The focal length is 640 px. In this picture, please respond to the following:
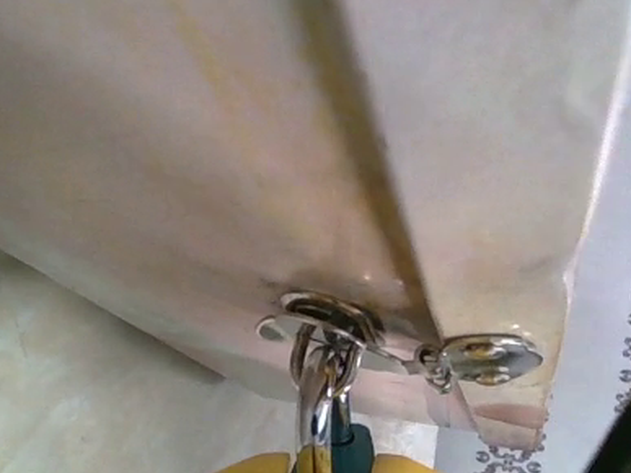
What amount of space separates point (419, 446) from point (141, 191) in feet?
1.771

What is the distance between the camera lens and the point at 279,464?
0.283 feet

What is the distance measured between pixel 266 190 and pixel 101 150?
0.017 m

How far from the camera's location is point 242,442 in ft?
0.710

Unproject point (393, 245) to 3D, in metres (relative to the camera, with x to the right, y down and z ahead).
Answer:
(0.008, 0.001, 0.066)

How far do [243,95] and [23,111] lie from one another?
2.4 cm

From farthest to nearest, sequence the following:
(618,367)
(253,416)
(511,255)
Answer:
1. (618,367)
2. (253,416)
3. (511,255)

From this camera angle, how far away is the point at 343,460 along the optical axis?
0.254 ft

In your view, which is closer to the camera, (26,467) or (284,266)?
(284,266)

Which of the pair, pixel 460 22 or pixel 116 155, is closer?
pixel 460 22

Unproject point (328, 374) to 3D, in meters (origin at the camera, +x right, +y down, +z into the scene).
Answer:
(0.002, 0.017, 0.081)

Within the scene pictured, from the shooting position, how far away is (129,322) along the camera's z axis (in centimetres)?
14.9

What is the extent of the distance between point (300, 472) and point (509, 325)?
3.0 centimetres

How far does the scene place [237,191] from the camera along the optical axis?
65mm

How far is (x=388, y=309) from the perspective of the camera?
0.079 meters

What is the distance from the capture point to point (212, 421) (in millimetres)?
195

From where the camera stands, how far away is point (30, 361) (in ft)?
0.402

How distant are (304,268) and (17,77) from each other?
1.45 inches

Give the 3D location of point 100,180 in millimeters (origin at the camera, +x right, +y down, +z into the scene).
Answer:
(-23, -6, 70)

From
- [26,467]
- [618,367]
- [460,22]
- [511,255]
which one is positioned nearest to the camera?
[460,22]

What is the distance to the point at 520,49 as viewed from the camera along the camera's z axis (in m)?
0.043

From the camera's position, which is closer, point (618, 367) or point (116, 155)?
point (116, 155)
